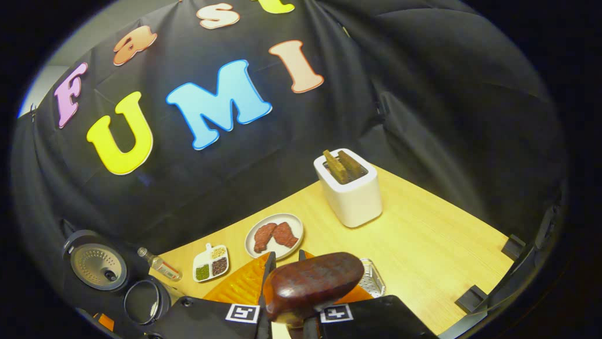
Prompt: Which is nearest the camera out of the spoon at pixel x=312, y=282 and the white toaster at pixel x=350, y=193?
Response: The spoon.

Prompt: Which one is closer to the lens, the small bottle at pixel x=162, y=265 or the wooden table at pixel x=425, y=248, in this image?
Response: The wooden table.

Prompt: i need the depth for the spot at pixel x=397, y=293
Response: Roughly 0.266 meters.

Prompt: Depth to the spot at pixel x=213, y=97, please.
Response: Roughly 0.598 meters.

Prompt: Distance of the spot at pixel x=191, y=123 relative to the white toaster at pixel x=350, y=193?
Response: Roughly 0.604 meters.

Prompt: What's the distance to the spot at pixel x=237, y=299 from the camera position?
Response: Roughly 0.070 meters.

